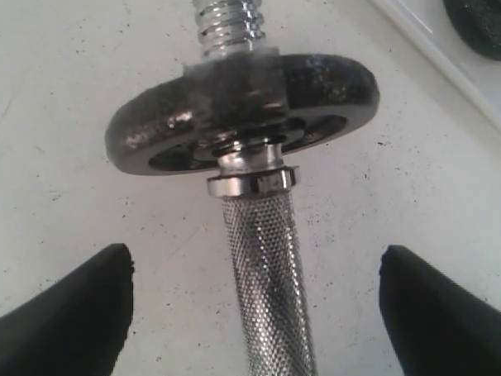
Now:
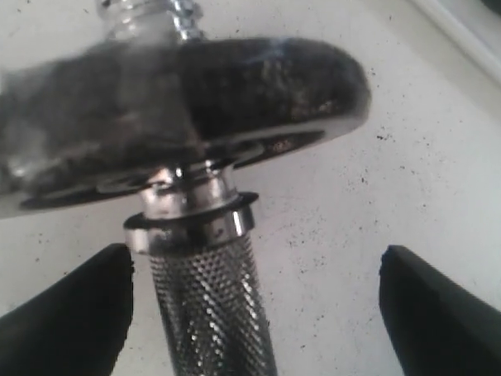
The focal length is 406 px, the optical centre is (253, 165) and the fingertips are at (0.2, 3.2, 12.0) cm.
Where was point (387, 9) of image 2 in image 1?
[388, 43]
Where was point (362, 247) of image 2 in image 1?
[364, 231]
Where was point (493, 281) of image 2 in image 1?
[470, 269]
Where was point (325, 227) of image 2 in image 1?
[335, 211]
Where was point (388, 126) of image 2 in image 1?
[387, 135]
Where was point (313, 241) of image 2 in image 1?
[326, 222]
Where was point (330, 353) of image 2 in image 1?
[336, 314]
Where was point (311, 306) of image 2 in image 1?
[322, 274]
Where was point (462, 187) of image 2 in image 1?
[446, 188]
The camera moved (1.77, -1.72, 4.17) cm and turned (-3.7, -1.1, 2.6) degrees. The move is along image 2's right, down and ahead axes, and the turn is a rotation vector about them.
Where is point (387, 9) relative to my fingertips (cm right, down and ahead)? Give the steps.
In image 1: (388, 43)
Lens distortion: small
Without the rotation = (388, 43) rotated by (3.7, 1.1, -2.6) degrees = (393, 6)
Parallax in x = 393 − 387 = 6 px, too small to triangulate
Estimated depth ≈ 18.1 cm
Right of the camera = (x − centre x) × depth ÷ focal length = (387 − 253) × 18.1 ÷ 406 = 6.0 cm
Down from the camera = (y − centre y) × depth ÷ focal length = (9 − 165) × 18.1 ÷ 406 = -7.0 cm
From the fingertips = (right, down, depth) − fingertips = (6.0, -7.0, 18.1) − (0.2, 3.2, 12.0) = (5.8, -10.2, 6.1) cm
If I closed now, would that point be between the fingertips? no
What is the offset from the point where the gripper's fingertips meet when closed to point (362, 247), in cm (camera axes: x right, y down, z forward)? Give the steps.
In image 1: (364, 231)
Lens distortion: small
Without the rotation = (364, 231) rotated by (3.7, 1.1, -2.6) degrees = (374, 199)
Parallax in y = 199 − 247 = -48 px
Pixels from centre = 199 − 165 = 34 px
Depth = (focal length × move down − pixels from centre × move ahead) ÷ parallax = (406 × (-1.72) − 34 × 4.17) ÷ (-48) = (-698.32 − 141.78) ÷ (-48) = -840.1 ÷ (-48) = 17.5 cm
Right of the camera = (x − centre x) × depth ÷ focal length = (362 − 253) × 17.5 ÷ 406 = 4.7 cm
Down from the camera = (y − centre y) × depth ÷ focal length = (247 − 165) × 17.5 ÷ 406 = 3.5 cm
From the fingertips = (right, down, depth) − fingertips = (4.7, 3.5, 17.5) − (0.2, 3.2, 12.0) = (4.5, 0.3, 5.5) cm
If I closed now, would that point be between the fingertips? no
